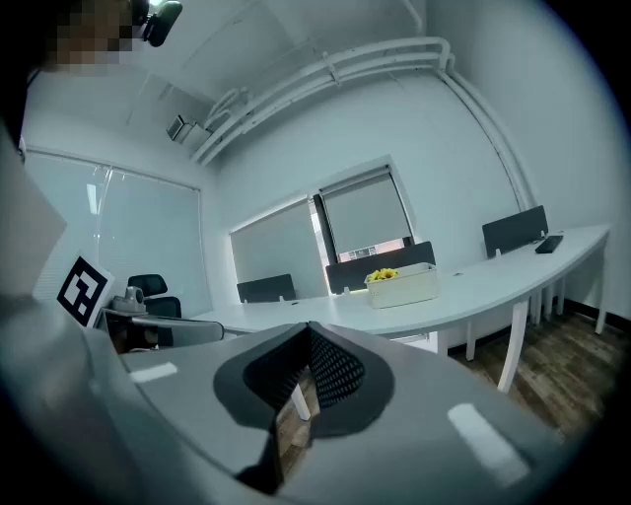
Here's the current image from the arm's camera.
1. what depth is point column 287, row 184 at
About 140.0 centimeters
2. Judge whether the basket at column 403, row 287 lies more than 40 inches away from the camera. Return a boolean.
False
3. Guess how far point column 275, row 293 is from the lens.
About 139.9 centimeters
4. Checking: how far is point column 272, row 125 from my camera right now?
About 152.7 centimeters
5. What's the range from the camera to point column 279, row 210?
About 160.0 centimeters
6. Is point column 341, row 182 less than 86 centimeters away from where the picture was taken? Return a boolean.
False
